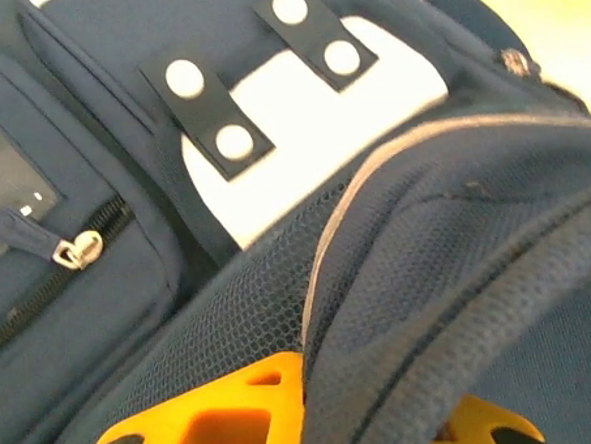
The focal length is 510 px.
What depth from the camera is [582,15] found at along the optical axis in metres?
0.36

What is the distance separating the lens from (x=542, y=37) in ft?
1.15

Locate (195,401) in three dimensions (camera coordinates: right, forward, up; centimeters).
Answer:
(-1.4, 7.5, -2.5)

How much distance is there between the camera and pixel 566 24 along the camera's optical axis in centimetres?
35.8

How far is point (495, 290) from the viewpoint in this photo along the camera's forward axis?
0.06 meters

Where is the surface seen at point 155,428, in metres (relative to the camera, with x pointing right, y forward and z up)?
(-0.018, 0.068, -0.027)

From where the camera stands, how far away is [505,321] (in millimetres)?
55

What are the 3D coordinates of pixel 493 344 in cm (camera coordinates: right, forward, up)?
(2.1, 5.4, -1.3)

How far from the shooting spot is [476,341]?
5.5cm

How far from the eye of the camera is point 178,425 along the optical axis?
0.07m

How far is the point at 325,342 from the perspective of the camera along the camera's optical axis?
0.07 metres

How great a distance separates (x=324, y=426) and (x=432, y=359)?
0.051 ft

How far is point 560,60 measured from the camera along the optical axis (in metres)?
0.35
